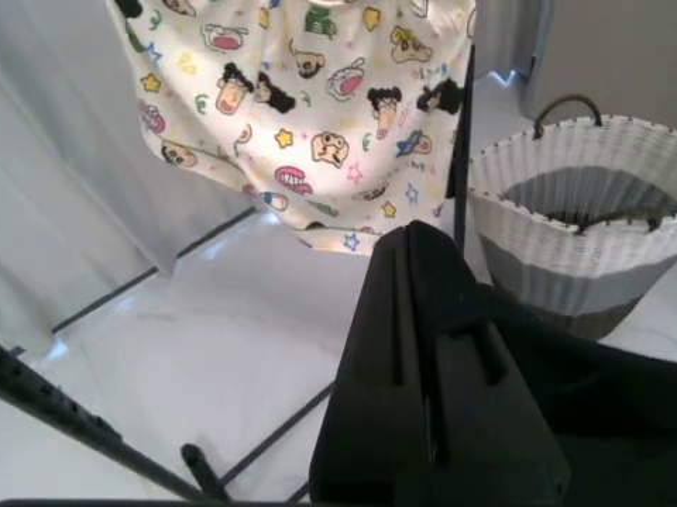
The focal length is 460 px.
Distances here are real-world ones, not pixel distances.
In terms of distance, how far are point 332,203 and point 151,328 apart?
3.168 feet

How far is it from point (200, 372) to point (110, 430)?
0.612 metres

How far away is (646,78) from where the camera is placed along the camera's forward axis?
1.380 meters

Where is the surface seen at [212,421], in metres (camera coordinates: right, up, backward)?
(-0.309, -0.417, -1.152)

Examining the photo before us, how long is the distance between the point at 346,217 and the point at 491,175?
51.8cm

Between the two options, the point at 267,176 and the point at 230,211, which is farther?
the point at 230,211

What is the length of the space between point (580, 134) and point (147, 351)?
4.127ft

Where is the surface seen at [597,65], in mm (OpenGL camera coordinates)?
(880, 641, -1484)

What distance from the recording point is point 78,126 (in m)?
1.164

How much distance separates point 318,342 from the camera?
1.252 m

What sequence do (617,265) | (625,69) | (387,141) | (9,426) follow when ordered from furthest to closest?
(625,69) → (9,426) → (617,265) → (387,141)

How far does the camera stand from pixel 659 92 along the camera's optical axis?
137.0 cm

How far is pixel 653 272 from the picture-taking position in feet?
2.998

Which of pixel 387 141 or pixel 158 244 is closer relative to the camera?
pixel 387 141

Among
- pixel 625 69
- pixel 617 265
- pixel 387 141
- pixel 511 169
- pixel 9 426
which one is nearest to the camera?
pixel 387 141

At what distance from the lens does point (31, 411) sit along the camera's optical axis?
1.725ft

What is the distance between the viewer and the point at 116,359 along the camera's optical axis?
4.339ft

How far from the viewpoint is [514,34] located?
6.273 ft

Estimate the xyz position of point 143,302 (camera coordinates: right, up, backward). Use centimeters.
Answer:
(-59.6, -15.0, -144.9)

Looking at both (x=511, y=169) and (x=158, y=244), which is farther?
(x=158, y=244)

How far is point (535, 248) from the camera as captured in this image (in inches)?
34.51

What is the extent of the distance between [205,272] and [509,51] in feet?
5.196

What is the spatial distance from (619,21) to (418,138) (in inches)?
50.41
